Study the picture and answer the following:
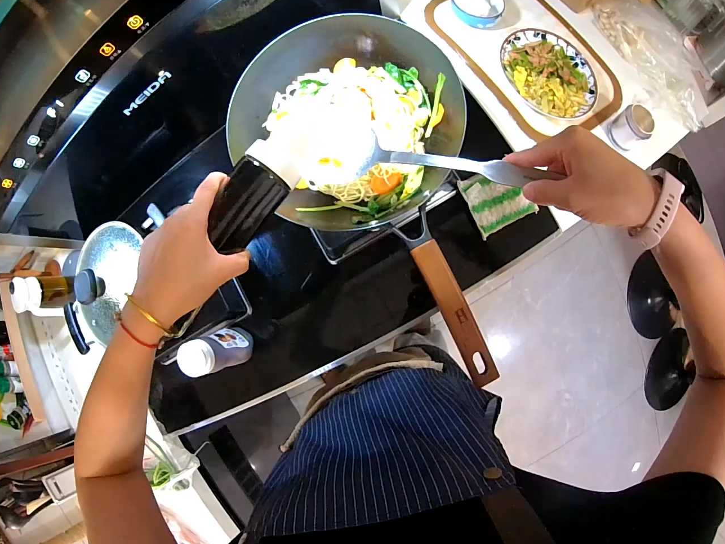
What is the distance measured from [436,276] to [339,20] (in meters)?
0.39

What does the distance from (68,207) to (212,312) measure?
536mm

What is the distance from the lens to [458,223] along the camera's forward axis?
2.577 ft

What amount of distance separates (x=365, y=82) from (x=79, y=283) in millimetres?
516

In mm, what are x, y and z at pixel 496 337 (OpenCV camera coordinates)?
(526, 254, 1266)

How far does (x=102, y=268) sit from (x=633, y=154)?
94.3 cm

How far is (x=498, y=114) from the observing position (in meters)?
0.53

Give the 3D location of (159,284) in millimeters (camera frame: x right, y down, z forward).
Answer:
(-163, 10, 246)

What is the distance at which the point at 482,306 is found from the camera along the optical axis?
1263 mm

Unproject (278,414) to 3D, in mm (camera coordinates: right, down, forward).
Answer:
(-321, 567, 1267)

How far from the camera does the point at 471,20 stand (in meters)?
0.51

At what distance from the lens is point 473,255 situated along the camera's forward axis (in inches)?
31.18

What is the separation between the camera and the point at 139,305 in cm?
23.8

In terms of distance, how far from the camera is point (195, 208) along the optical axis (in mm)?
277

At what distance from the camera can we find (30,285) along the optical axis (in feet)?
1.60

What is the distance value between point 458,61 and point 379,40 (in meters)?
0.18

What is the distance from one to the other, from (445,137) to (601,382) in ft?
4.27

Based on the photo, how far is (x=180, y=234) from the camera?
0.857 feet
